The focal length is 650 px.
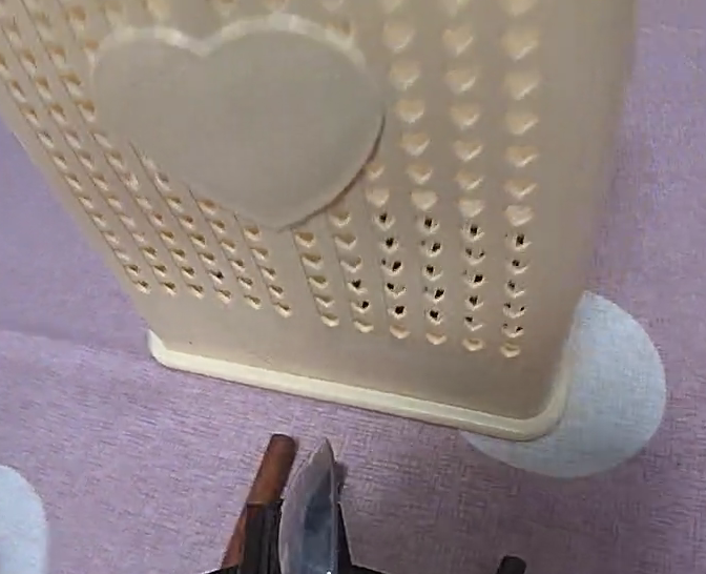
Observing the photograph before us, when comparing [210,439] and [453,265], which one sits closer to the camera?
[453,265]

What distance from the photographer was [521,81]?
0.298 feet

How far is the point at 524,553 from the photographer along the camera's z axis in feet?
0.488

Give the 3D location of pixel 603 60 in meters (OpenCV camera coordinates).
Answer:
(0.036, -0.033, 0.084)

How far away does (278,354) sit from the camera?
181mm

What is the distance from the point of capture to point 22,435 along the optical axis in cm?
19.3

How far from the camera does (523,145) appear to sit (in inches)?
3.92

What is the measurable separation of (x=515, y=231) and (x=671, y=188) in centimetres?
14.7

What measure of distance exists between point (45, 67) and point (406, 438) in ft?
0.427

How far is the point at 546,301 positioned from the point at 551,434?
0.056 meters

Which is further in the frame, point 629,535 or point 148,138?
point 629,535

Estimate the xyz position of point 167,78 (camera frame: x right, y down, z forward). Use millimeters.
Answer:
(-32, -38, 108)

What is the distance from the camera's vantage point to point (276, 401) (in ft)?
0.622

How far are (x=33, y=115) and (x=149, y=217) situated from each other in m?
0.038

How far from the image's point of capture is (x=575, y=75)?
0.086 m

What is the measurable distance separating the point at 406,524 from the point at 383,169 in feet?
0.307

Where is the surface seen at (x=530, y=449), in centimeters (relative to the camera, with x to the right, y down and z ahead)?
(4.9, 4.3, 16.8)

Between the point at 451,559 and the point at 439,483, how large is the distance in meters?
0.022

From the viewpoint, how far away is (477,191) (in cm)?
11.1

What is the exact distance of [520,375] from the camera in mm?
153

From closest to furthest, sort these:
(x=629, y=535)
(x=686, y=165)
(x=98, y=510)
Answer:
(x=629, y=535) → (x=98, y=510) → (x=686, y=165)

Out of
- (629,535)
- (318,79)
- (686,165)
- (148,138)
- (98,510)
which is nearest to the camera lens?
(318,79)

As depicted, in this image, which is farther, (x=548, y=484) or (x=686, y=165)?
(x=686, y=165)
